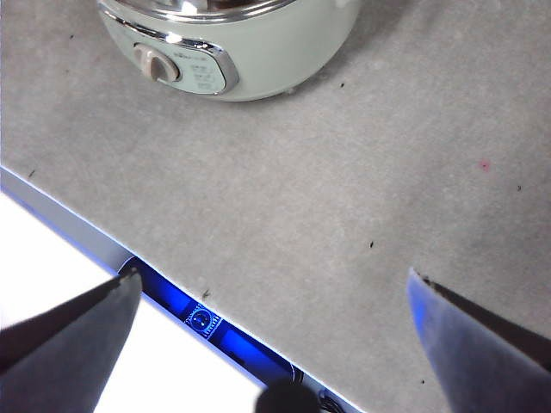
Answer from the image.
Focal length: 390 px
Q1. When you look at this picture and think about how far things are from the camera, which would you say is nearer, the pot at pixel (250, 60) or the surface at (76, 149)?
A1. pot at pixel (250, 60)

Q2. Which sits in front relative to the camera, the surface at (206, 280) or the surface at (133, 37)?
A2. surface at (133, 37)

Q3. I want to know how far the surface at (321, 133) is from the camera. Report lengths in inches.
A3. 15.4

Q4. How distant is the surface at (76, 149) from the pot at pixel (250, 60) in inches?
A4. 8.5

Q5. At what distance from the camera does the surface at (241, 88) appear in inches?
A5. 13.9

